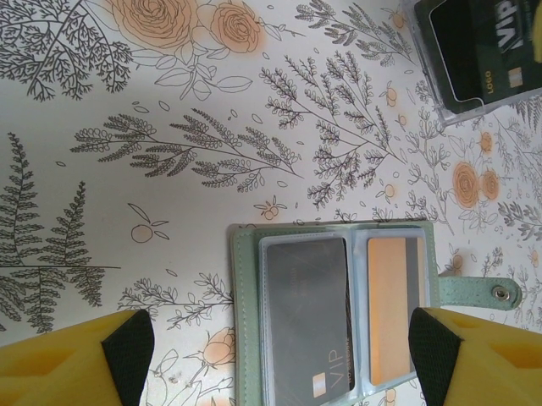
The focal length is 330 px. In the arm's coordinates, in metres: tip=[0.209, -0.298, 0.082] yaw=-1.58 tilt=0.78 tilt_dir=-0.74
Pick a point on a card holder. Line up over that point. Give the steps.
Card holder: pixel (245, 320)
Where the gripper would land: (197, 292)
Error right in the image ≈ 0.021 m
Error up in the image ≈ -0.015 m
Image right, in the arm's axes = (cos(yaw), sin(yaw)) = (cos(-1.58), sin(-1.58)) = (-0.009, -1.000)
Image up, in the arm's axes = (-sin(yaw), cos(yaw)) = (1.000, -0.009)
Move = error right × image right + error up × image up = 0.021 × (-0.009, -1.000) + (-0.015) × (1.000, -0.009) = (-0.015, -0.021) m
Target = tip + move = (0.209, -0.298) + (-0.015, -0.021) = (0.194, -0.319) m
Length of the move = √((-0.015)² + (-0.021)²) = 0.026 m
Lined up to begin with (within 0.02 m)? 0.026 ≥ 0.02, so no
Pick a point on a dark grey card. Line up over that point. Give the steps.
Dark grey card: pixel (305, 320)
Where the gripper would land: (197, 292)
Error right in the image ≈ 0.053 m
Error up in the image ≈ -0.019 m
Image right, in the arm's axes = (cos(yaw), sin(yaw)) = (cos(-1.58), sin(-1.58)) = (-0.009, -1.000)
Image up, in the arm's axes = (-sin(yaw), cos(yaw)) = (1.000, -0.009)
Move = error right × image right + error up × image up = 0.053 × (-0.009, -1.000) + (-0.019) × (1.000, -0.009) = (-0.019, -0.053) m
Target = tip + move = (0.209, -0.298) + (-0.019, -0.053) = (0.190, -0.351) m
Length of the move = √((-0.019)² + (-0.053)²) = 0.056 m
Lined up to begin with (within 0.02 m)? 0.056 ≥ 0.02, so no
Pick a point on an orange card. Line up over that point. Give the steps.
Orange card: pixel (392, 313)
Where the gripper would land: (197, 292)
Error right in the image ≈ 0.120 m
Error up in the image ≈ -0.024 m
Image right, in the arm's axes = (cos(yaw), sin(yaw)) = (cos(-1.58), sin(-1.58)) = (-0.009, -1.000)
Image up, in the arm's axes = (-sin(yaw), cos(yaw)) = (1.000, -0.009)
Move = error right × image right + error up × image up = 0.120 × (-0.009, -1.000) + (-0.024) × (1.000, -0.009) = (-0.025, -0.120) m
Target = tip + move = (0.209, -0.298) + (-0.025, -0.120) = (0.184, -0.418) m
Length of the move = √((-0.025)² + (-0.120)²) = 0.123 m
Lined up to begin with (within 0.02 m)? 0.123 ≥ 0.02, so no
